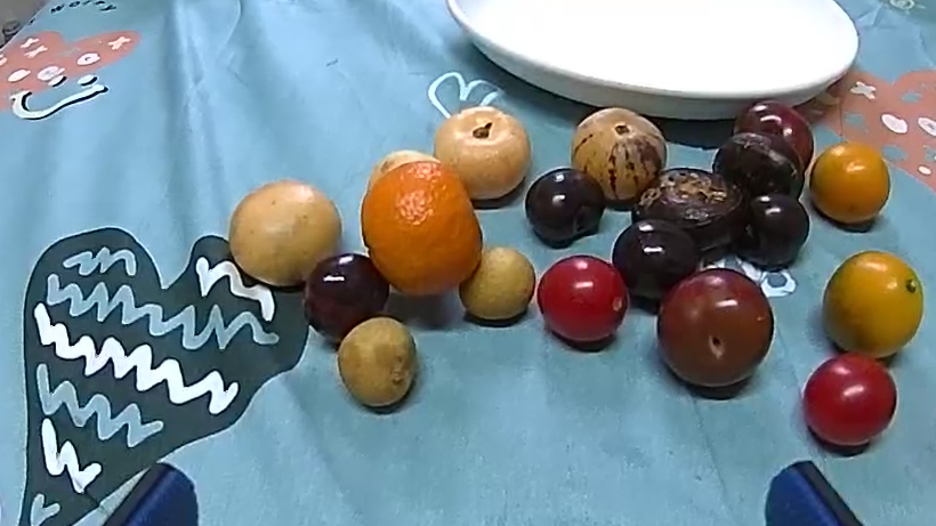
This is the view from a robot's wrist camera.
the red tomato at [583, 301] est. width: 1.2 in.
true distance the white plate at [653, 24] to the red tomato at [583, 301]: 10.5 in.
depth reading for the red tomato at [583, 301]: 9.4 in.
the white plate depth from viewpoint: 16.9 in.
